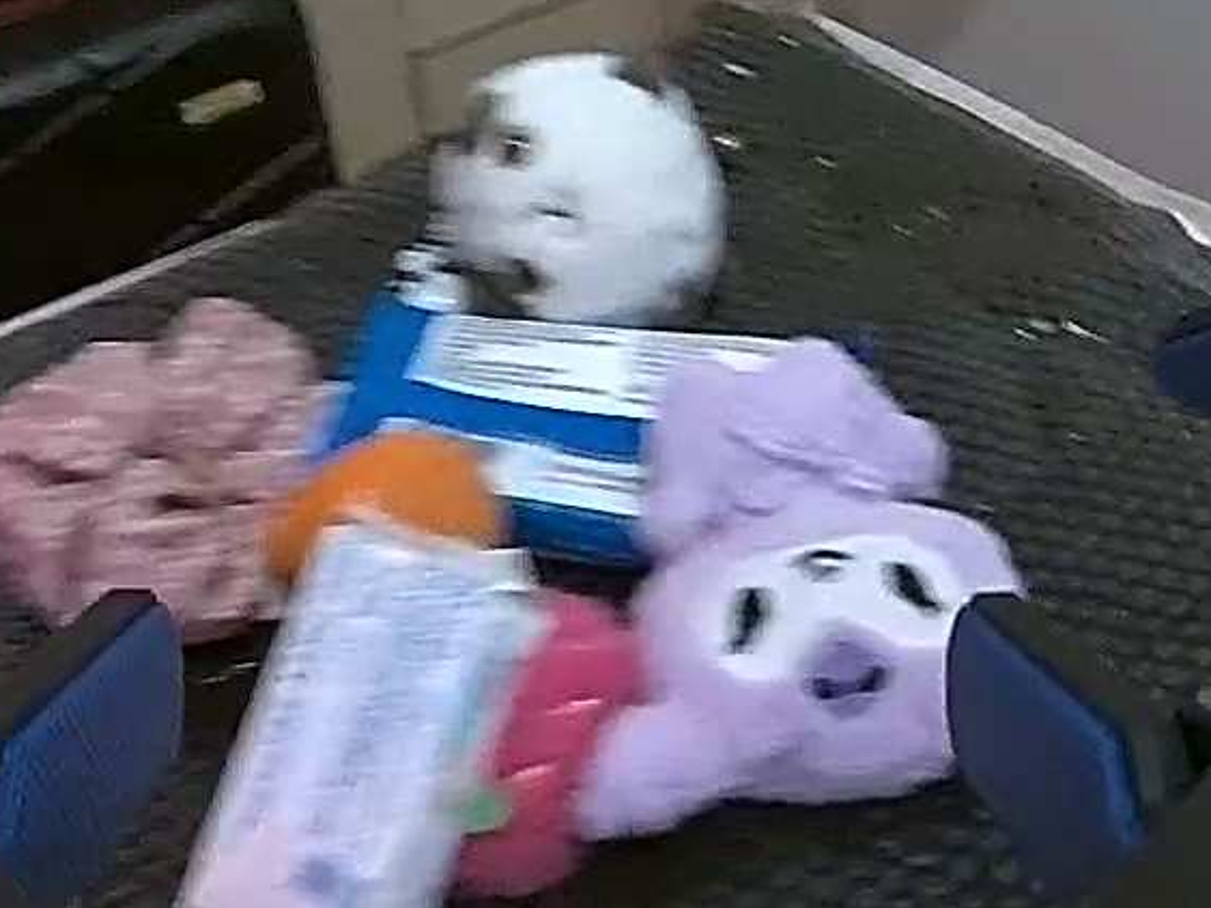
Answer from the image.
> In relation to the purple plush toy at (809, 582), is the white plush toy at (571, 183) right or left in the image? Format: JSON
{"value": "left"}
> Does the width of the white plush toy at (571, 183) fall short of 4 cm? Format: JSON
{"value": false}
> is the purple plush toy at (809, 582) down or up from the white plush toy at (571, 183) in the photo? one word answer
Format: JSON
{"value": "down"}
